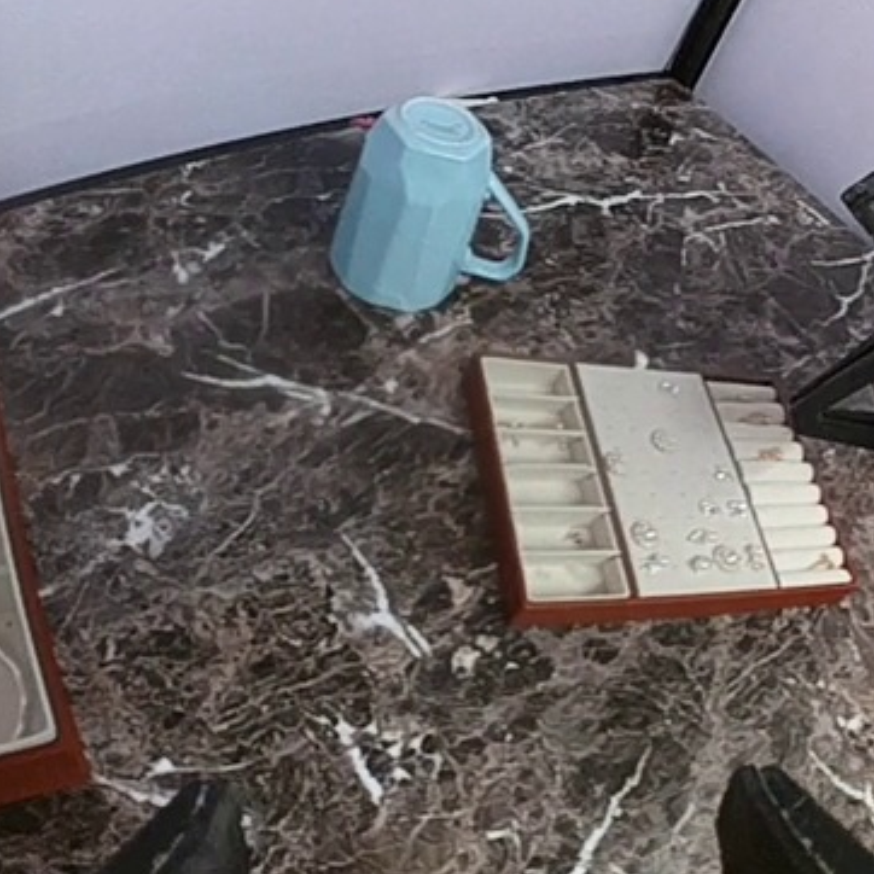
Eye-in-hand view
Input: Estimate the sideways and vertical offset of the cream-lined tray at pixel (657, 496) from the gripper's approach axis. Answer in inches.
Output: 3.8 inches to the right, 5.7 inches down
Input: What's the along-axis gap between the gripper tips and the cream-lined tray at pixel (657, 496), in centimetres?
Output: 30.9 centimetres
